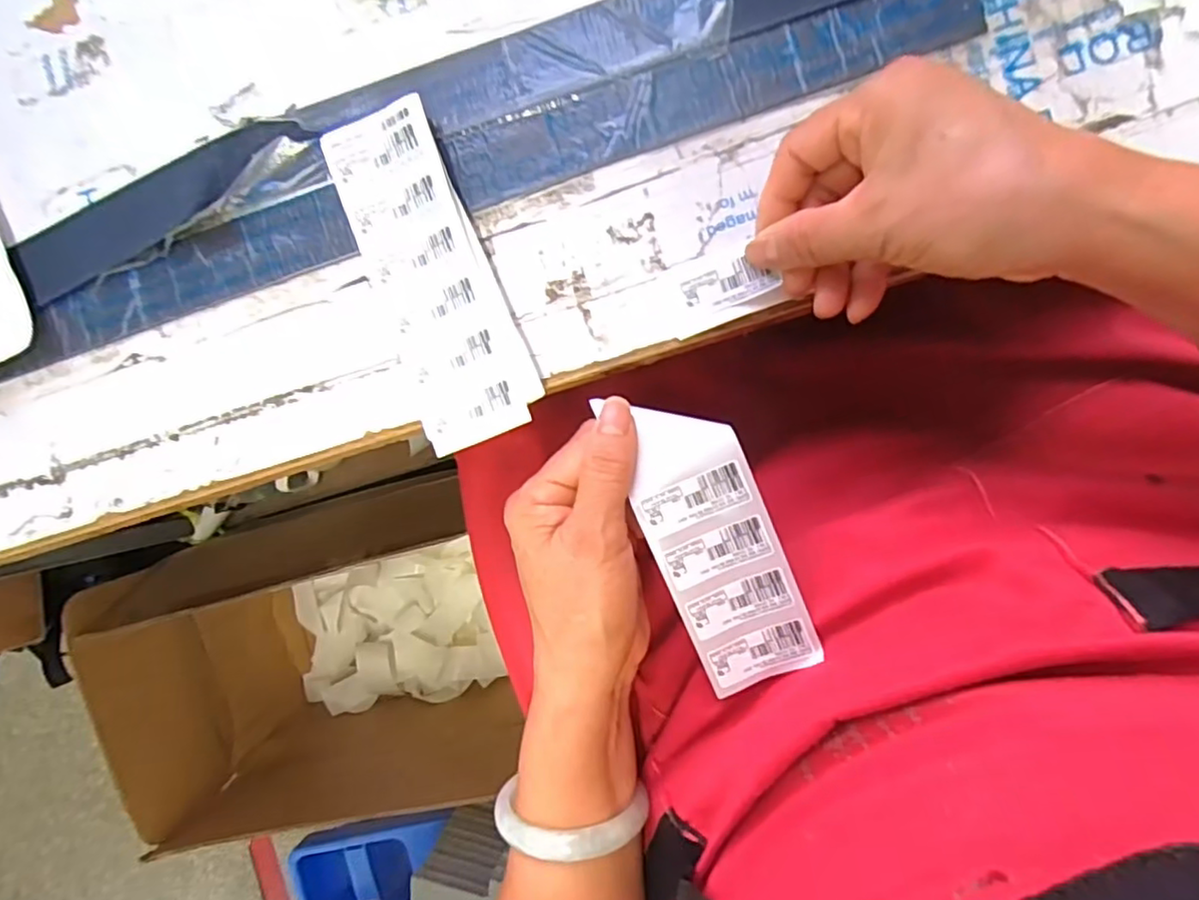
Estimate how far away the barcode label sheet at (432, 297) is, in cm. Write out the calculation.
Endpoints: (358, 119), (494, 438)
Actual span ≈ 16.7 cm
Span in the image = sqrt((494 - 358)^2 + (438 - 119)^2) = 347 px
Focal length ≈ 630 px
Distance = focal length * actual span / span in the image = 630 * 16.7 / 347 = 30.3 cm
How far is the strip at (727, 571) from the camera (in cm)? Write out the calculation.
Endpoints: (638, 407), (752, 685)
Actual span ≈ 13.2 cm
Span in the image = sqrt((752 - 638)^2 + (685 - 407)^2) = 300 px
Distance = focal length * actual span / span in the image = 630 * 13.2 / 300 = 27.7 cm
